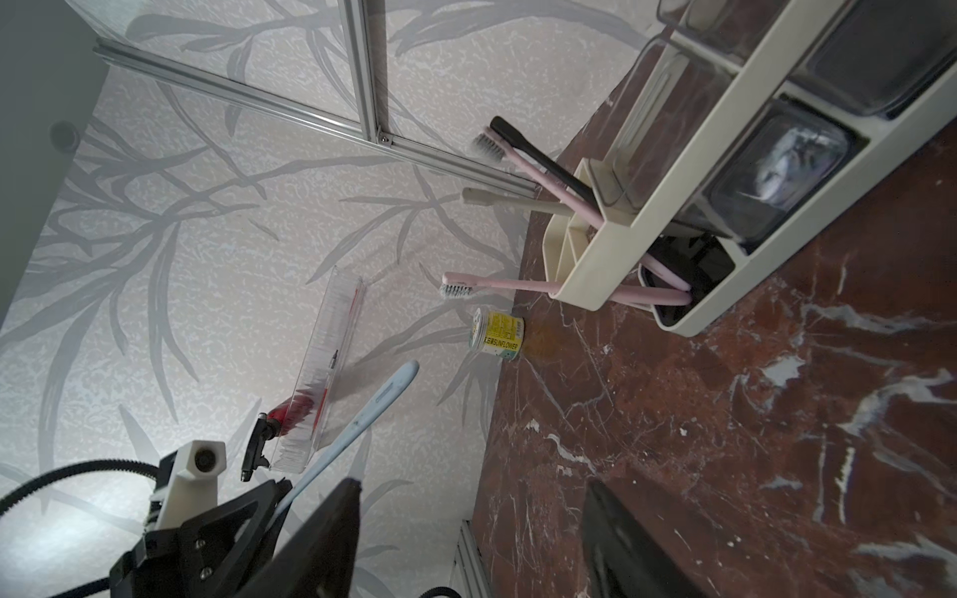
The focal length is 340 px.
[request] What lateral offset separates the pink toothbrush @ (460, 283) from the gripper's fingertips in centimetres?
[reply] Left 0.7cm
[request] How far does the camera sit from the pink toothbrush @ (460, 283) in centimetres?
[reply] 23.2cm
